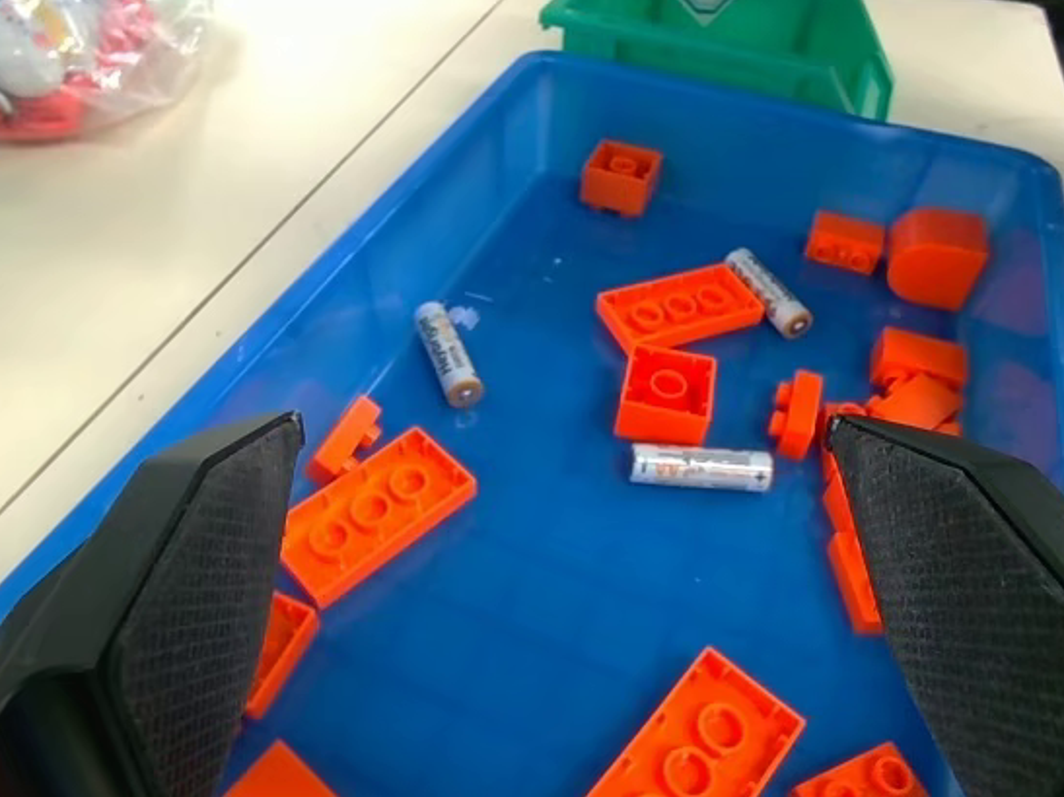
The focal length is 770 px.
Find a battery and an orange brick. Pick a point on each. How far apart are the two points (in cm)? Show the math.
Battery: at (788, 313), depth: about 30.2 cm
Orange brick: at (843, 242), depth: about 33.5 cm
Difference in the image plane: about 5.1 cm
Depth difference = 33.5 - 30.2 = 3.3 cm
Straight-line distance = sqrt(difference in the image plane^2 + depth difference^2) = sqrt(5.1^2 + 3.3^2) = 6.1 cm
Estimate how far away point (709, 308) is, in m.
0.304
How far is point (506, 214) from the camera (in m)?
0.362
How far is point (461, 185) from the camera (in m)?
0.318
